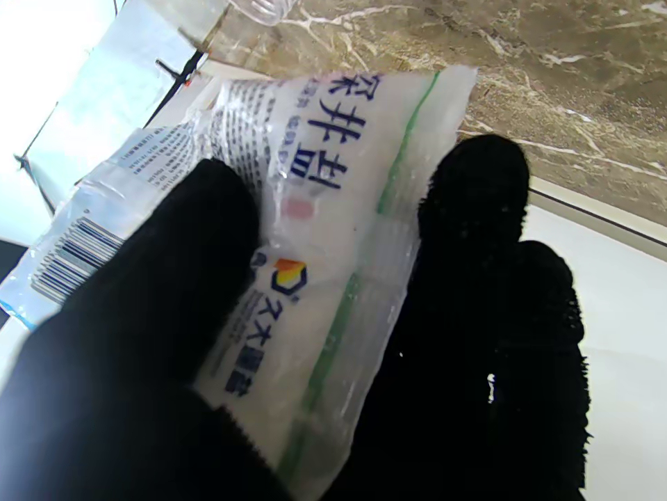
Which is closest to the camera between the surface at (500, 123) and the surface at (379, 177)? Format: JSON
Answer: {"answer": "surface at (379, 177)"}
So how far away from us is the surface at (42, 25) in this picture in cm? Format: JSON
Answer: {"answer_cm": 228.4}
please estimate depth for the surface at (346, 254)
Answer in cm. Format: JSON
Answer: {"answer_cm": 7.6}
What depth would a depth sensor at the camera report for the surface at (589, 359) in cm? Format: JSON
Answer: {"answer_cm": 45.2}
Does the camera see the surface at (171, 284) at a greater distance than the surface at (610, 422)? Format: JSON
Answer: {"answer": false}
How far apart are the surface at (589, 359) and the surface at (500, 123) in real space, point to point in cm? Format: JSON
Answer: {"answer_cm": 29.1}
